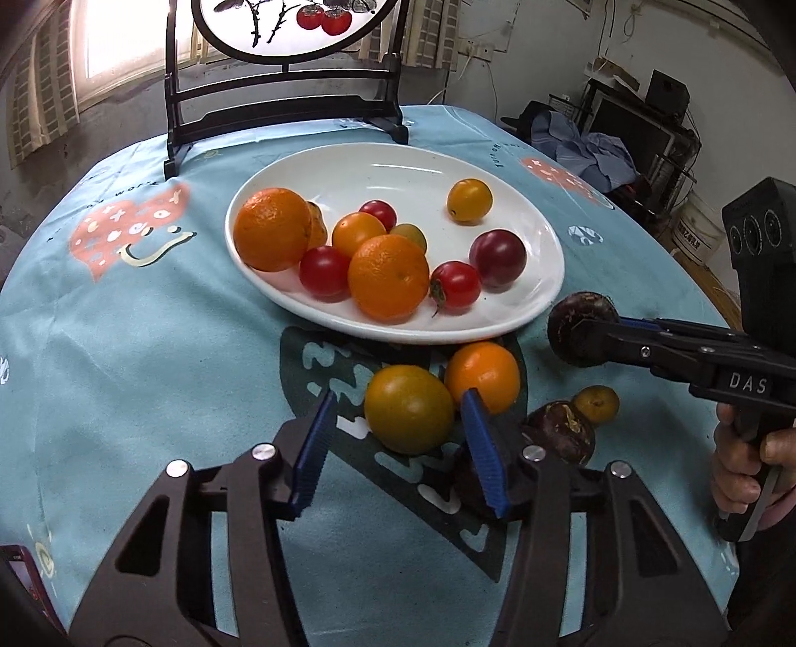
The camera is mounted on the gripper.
The small orange fruit @ <388, 270> is where the white plate @ <341, 176> needs to go. Does it have to move closer to the camera or farther from the camera?
=> closer
Quick check: is the small orange fruit @ <388, 270> more than 2 cm wide? Write 1 for yes and 0 for no.
=> 1
